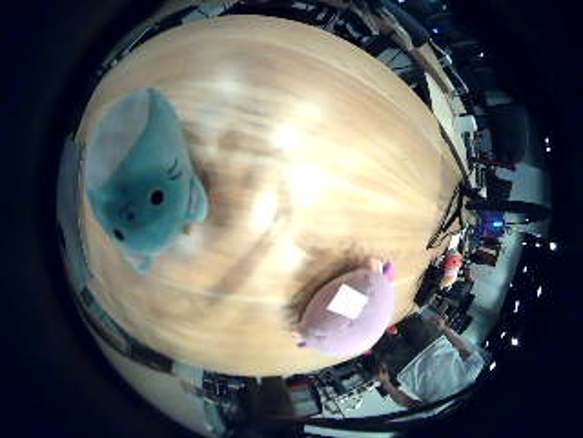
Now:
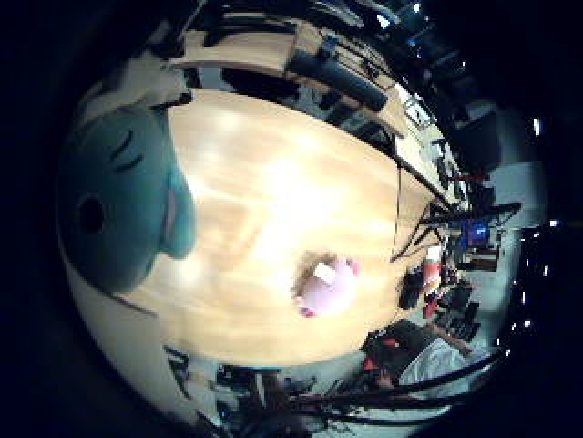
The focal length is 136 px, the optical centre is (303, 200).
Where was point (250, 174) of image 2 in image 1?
[204, 99]
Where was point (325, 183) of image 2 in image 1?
[352, 121]
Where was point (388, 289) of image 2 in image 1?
[409, 285]
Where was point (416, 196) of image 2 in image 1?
[448, 170]
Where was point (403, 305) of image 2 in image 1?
[419, 301]
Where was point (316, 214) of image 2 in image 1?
[334, 178]
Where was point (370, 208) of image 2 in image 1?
[415, 178]
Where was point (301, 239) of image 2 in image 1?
[303, 228]
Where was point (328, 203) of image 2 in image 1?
[358, 159]
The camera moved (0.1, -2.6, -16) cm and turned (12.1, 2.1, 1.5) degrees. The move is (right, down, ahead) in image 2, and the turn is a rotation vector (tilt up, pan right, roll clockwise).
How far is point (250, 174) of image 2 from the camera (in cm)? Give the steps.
Match in image 1: (204, 99)
Lens distortion: too large to triangulate
Depth by eye ≈ 27.9 cm
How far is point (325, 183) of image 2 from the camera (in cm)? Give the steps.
Match in image 1: (352, 121)
Lens distortion: too large to triangulate
Depth by eye ≈ 33.5 cm
